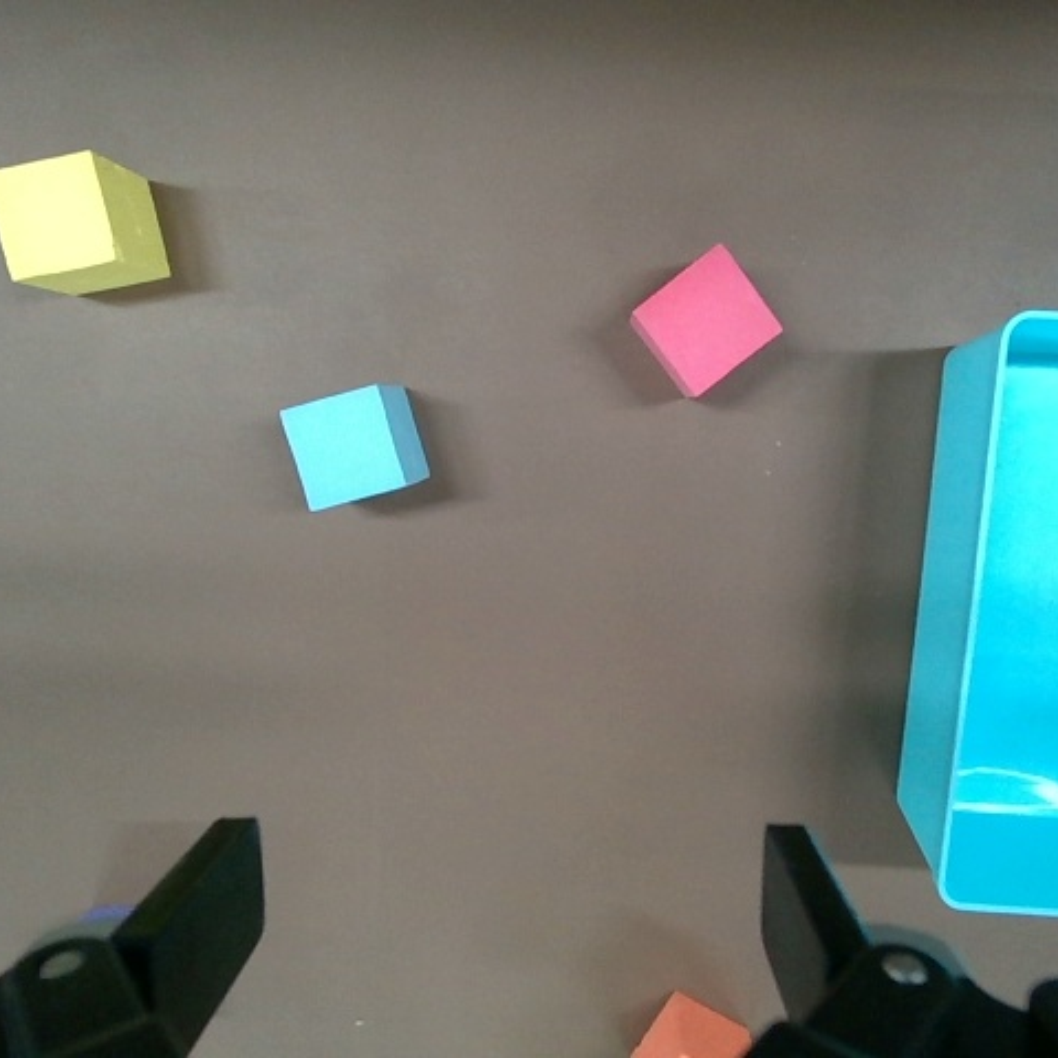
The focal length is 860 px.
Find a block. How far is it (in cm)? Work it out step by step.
Pixel: (73, 214)
Edge pixels: (1, 241), (152, 208)
Size in pixels = sqrt((152 - 1)^2 + (241 - 208)^2) = 155 px
Actual size: about 8.3 cm
Depth = focal length * actual size / size in pixels = 860 * 8.3 / 155 = 46.1 cm
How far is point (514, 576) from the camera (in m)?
0.55
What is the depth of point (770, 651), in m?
0.55
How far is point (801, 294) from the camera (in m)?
0.52
